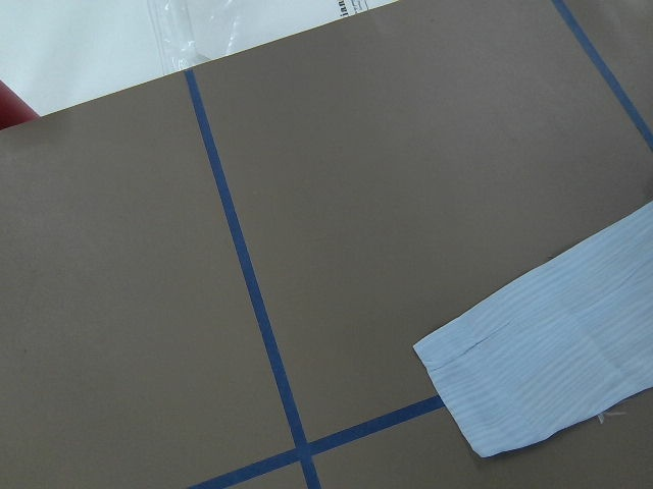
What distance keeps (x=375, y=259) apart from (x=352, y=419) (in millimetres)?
138

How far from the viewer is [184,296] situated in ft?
1.404

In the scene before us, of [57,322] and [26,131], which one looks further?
[26,131]

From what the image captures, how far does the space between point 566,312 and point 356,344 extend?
18.0 cm

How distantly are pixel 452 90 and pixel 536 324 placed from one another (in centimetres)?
24.3

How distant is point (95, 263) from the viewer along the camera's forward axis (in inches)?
17.47

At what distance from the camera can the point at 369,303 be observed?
1.366ft

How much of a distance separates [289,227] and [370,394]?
0.544ft

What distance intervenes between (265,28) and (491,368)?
0.521m

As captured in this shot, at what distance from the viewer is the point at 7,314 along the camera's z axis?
433 mm

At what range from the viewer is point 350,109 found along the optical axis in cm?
48.0

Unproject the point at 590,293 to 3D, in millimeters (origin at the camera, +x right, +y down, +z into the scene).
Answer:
(226, 40, 406)

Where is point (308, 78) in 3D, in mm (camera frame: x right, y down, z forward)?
(-19, -176, 495)

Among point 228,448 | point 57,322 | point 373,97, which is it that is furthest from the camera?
point 373,97

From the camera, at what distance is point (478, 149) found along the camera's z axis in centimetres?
45.7

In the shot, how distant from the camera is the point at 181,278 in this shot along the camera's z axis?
1.424 feet

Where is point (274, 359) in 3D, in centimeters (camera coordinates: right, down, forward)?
(-4.4, 9.6, 40.6)

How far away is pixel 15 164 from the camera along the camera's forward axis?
19.03 inches

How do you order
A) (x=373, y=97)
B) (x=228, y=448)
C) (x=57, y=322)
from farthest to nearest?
(x=373, y=97)
(x=57, y=322)
(x=228, y=448)

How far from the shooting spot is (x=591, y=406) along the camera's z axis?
1.237 feet

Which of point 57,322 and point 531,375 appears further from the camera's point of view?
point 57,322

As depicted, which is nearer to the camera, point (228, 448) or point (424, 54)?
point (228, 448)

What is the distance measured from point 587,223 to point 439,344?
17.7 centimetres
